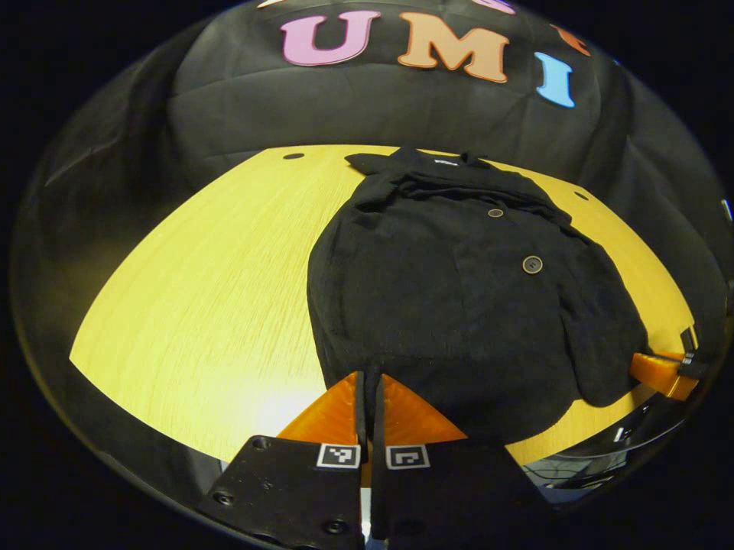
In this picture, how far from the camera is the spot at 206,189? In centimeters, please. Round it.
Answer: about 36 cm
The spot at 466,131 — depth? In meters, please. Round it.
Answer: about 0.55 m
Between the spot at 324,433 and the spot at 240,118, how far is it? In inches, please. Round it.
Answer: about 34 in
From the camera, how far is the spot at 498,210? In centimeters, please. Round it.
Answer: about 28 cm
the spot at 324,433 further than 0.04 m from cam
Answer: yes
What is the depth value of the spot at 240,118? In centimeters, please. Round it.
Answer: about 53 cm
